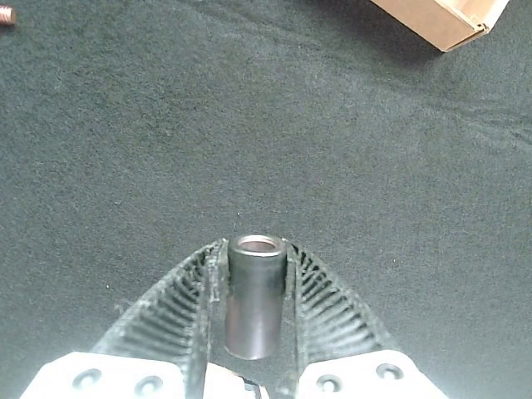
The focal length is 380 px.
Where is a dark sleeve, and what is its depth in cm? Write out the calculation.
Pixel: (253, 303)
Endpoints: (253, 359), (258, 236)
Size in the image = √((258 − 253)² + (359 − 236)²) = 123 px
Actual size ≈ 4.1 cm
Distance from the camera = focal length × actual size / size in the image = 380 × 4.1 / 123 = 12.7 cm
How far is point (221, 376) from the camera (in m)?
0.231
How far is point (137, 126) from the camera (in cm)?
23.6
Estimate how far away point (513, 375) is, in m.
0.259
